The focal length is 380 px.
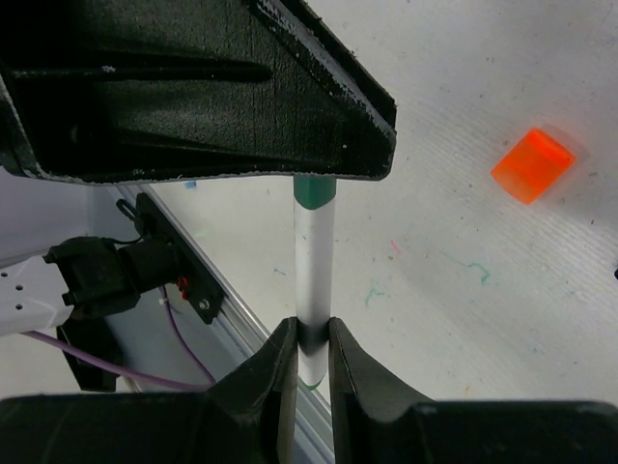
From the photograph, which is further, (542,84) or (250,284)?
(250,284)

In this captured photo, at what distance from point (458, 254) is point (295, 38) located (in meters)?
0.200

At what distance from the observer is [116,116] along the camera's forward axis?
8.7cm

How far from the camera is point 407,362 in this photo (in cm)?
29.9

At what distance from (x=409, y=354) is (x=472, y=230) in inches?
4.57

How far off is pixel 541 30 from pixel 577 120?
0.154 feet

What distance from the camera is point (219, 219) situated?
42.3 centimetres

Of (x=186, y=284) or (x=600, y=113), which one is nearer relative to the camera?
(x=600, y=113)

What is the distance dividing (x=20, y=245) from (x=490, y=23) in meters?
0.813

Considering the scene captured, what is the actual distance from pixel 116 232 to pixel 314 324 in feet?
2.077

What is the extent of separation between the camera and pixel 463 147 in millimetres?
222

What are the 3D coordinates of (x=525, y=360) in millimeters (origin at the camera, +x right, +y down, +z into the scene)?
(130, 76, 234)

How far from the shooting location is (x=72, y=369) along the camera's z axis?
830 millimetres

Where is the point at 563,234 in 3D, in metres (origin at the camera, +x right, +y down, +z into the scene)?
(0.132, -0.002, 0.200)

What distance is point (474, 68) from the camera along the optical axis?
0.205 meters

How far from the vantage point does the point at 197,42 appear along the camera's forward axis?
0.255ft

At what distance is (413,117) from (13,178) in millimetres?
651

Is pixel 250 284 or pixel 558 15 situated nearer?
pixel 558 15

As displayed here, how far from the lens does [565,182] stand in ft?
0.632

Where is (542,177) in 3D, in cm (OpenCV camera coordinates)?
(11.4, -3.1, 18.9)

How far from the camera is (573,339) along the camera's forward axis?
212 mm

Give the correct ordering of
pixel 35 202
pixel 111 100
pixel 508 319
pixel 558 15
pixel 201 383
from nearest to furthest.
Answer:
pixel 111 100 → pixel 558 15 → pixel 508 319 → pixel 201 383 → pixel 35 202

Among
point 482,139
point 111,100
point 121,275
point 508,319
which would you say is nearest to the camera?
point 111,100
